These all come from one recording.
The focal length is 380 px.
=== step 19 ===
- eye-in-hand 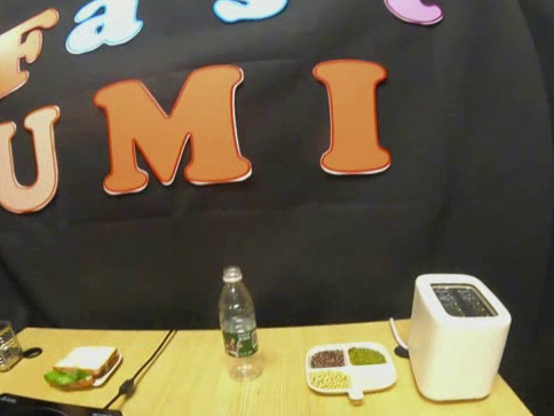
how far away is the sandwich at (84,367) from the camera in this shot 53 centimeters.
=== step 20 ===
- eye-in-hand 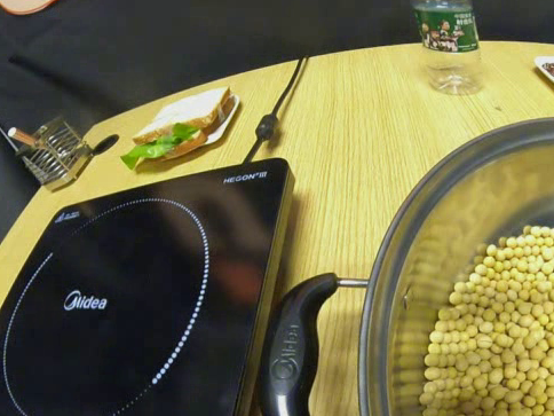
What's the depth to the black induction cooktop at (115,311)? 20 centimeters.
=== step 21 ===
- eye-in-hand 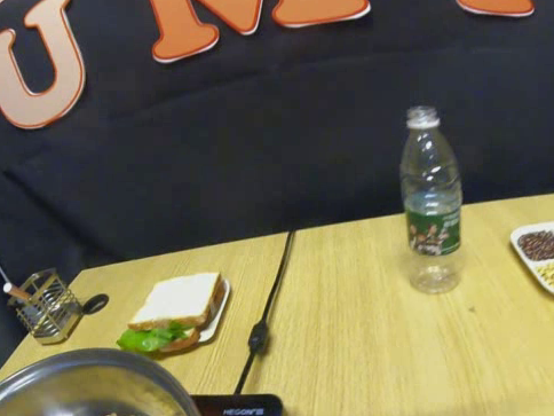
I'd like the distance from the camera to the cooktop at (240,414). 23 centimeters.
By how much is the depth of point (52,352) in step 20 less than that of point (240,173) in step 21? 42 centimeters.
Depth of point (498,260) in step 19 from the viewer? 80 centimeters.
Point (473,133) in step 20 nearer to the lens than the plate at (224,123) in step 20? Yes.
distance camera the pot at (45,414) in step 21 21 centimeters.
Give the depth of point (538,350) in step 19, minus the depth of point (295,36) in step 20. 18 centimeters.
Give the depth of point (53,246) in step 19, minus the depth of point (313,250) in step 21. 25 centimeters.
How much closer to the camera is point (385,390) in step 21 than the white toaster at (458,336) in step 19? 15 centimeters.
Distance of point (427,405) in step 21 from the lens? 25 centimeters.
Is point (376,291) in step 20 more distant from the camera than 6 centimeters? Yes.
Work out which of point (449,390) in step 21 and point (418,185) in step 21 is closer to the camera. Point (449,390) in step 21.
